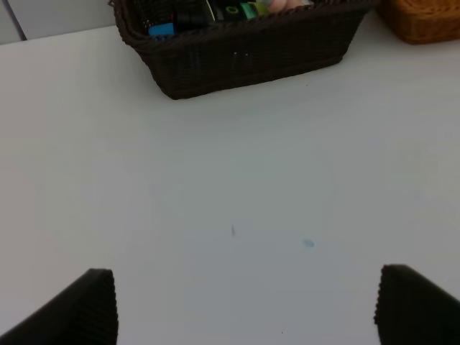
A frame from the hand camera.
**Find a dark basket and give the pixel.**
<244, 50>

